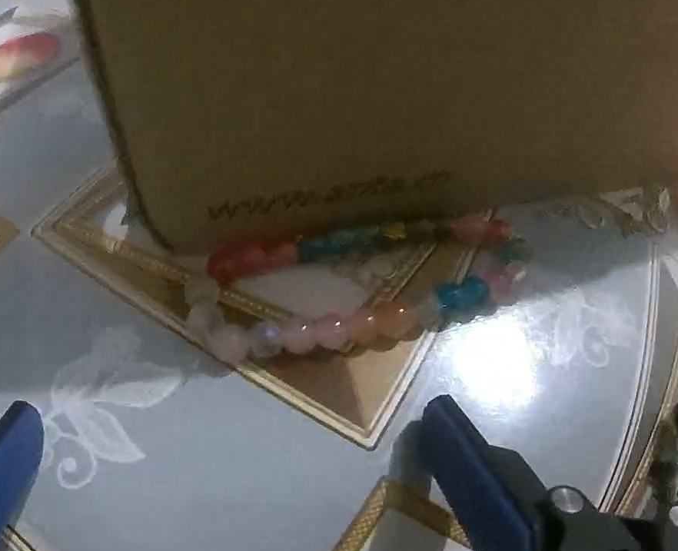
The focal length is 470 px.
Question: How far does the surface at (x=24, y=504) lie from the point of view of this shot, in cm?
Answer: 9.3 cm

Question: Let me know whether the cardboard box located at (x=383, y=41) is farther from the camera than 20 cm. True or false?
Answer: False

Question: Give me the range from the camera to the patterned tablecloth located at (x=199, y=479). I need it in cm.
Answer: 10.8 cm

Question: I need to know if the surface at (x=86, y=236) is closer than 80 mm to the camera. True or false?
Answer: False

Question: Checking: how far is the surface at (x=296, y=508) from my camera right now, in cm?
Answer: 10.8 cm

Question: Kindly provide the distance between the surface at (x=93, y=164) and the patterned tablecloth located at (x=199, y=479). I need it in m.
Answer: 0.126 m

